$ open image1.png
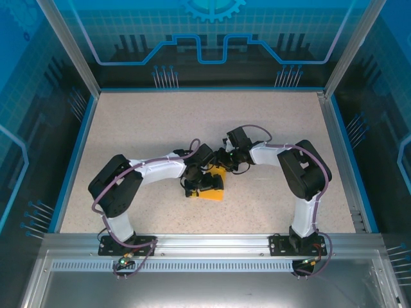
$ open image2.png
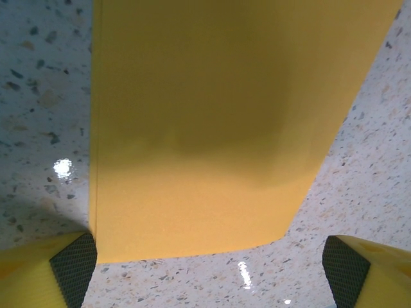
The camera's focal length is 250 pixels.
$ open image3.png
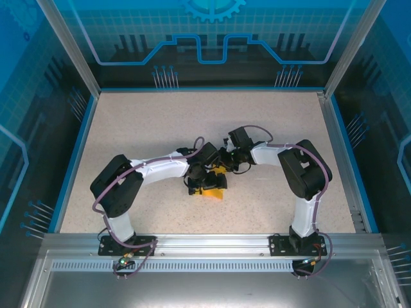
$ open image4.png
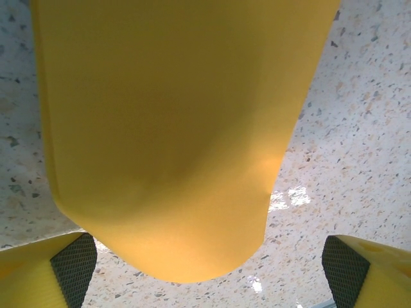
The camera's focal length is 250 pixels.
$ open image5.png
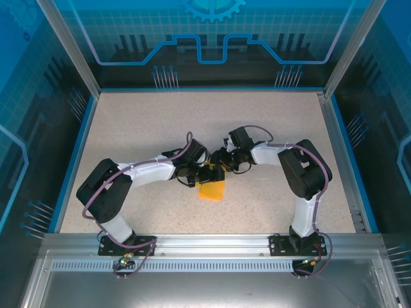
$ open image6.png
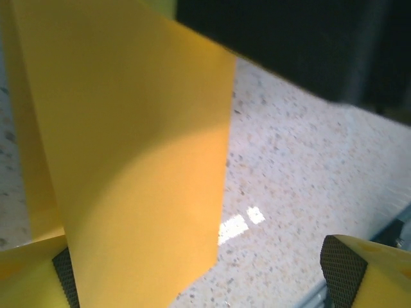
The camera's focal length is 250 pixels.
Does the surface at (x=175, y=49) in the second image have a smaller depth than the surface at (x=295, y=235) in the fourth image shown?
Yes
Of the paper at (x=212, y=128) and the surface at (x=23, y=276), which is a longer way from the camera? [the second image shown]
The paper at (x=212, y=128)
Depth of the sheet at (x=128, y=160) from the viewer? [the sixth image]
~105 millimeters
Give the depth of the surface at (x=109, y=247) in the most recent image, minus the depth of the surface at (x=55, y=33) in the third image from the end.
44 millimeters
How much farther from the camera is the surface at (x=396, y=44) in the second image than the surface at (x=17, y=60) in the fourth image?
27 millimeters
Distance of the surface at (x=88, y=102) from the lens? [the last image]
~90 millimeters
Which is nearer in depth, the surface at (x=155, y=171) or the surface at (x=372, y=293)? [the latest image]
The surface at (x=372, y=293)
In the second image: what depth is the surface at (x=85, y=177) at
~79 millimeters
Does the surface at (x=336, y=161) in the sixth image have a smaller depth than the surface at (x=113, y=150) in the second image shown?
No
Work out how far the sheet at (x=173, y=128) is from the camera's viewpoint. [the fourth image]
~80 millimeters
